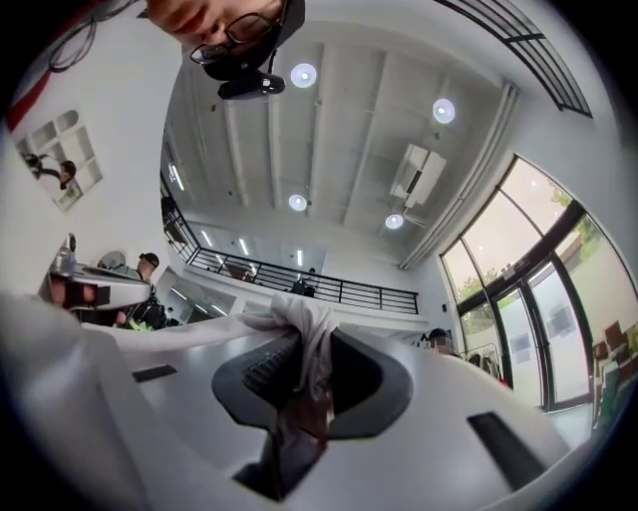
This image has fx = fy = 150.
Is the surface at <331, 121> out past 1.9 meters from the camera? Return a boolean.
true
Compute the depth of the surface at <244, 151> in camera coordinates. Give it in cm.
447.8 centimeters
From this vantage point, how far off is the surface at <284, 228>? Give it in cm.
593.4 centimeters
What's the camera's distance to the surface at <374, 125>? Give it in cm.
330.9 centimeters
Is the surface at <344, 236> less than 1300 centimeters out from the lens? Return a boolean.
true
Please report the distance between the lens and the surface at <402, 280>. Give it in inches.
202.6 inches
